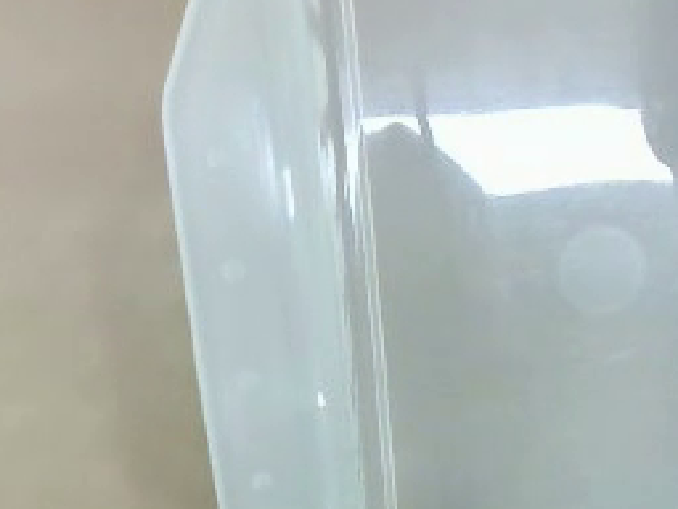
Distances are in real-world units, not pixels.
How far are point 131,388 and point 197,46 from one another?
0.326 feet

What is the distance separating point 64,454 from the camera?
0.168m

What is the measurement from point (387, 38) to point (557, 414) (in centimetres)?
7.5

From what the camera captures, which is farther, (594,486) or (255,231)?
(594,486)

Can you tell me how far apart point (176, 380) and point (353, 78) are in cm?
6.1

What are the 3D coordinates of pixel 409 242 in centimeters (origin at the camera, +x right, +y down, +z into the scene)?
(1.2, -0.2, 16.4)

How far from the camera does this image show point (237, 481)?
0.085 metres

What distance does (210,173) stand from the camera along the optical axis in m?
0.080

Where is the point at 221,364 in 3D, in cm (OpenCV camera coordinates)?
(-1.0, 0.9, 8.2)

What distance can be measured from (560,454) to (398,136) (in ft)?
0.219

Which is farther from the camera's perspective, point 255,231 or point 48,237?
point 48,237

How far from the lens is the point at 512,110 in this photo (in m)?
0.161

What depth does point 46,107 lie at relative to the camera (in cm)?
15.7

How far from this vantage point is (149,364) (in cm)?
16.7

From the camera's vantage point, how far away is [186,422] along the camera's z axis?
17.0 centimetres

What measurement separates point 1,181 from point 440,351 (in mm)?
82

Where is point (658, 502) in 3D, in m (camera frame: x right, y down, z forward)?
(0.064, 0.048, 0.179)

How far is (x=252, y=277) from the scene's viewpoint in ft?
0.267

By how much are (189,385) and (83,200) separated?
38 millimetres

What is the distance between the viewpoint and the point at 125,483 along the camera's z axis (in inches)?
6.69
